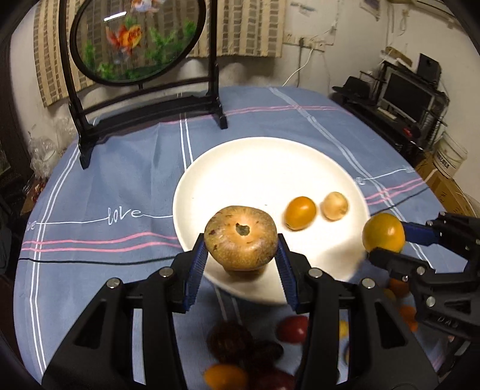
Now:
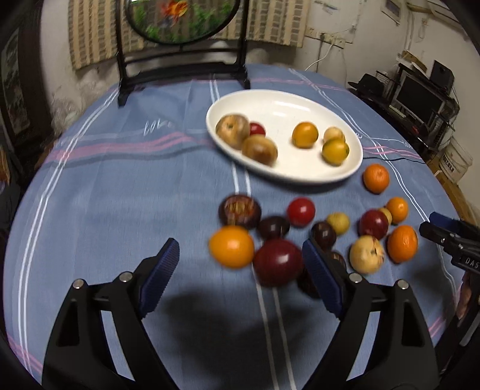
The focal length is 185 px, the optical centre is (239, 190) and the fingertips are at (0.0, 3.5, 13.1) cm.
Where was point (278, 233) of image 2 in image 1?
[272, 362]
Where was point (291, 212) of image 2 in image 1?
[285, 334]
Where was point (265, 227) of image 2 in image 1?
[257, 359]
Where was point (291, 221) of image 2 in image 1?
[285, 343]
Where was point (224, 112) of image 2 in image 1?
[197, 186]
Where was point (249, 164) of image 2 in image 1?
[237, 294]
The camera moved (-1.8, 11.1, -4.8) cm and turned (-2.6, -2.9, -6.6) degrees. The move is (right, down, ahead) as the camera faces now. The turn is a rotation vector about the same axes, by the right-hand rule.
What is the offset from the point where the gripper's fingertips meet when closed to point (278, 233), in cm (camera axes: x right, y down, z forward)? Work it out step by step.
Same point in image 1: (272, 362)
Lens distortion: too large to triangulate
Estimated depth ≈ 16.0 cm
Right of the camera ≈ 3.5 cm
Down from the camera ≈ 3.9 cm
From the fingertips = (right, down, depth) − fingertips = (3.5, 3.9, 16.0) − (0.0, 3.5, 13.1) = (3.5, 0.4, 2.9) cm
If I closed now, would that point be between the fingertips? no
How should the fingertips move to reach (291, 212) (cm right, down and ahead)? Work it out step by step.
Same point in image 1: (285, 334)
Lens distortion: too large to triangulate
Estimated depth ≈ 17.9 cm
Right of the camera ≈ 5.2 cm
Down from the camera ≈ 2.2 cm
From the fingertips = (right, down, depth) − fingertips = (5.2, 2.2, 17.9) − (0.0, 3.5, 13.1) = (5.2, -1.3, 4.8) cm
If I closed now, would that point be between the fingertips? no
